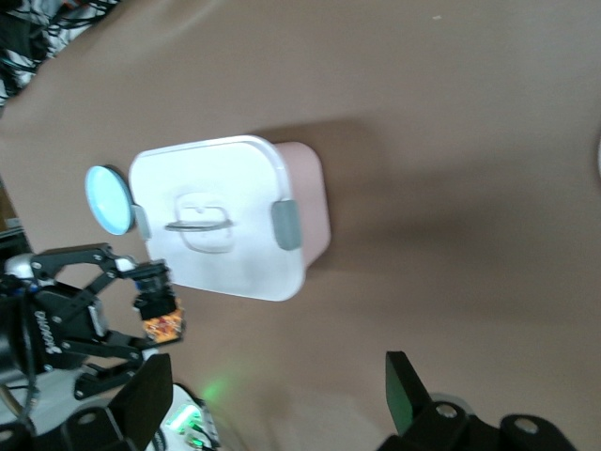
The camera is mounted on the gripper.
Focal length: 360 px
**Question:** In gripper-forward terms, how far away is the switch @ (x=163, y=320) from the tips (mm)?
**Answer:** 170 millimetres

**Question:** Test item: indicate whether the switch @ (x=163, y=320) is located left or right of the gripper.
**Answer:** Left

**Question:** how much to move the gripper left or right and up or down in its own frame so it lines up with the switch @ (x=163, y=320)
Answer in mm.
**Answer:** 117 millimetres to the left, then 48 millimetres down

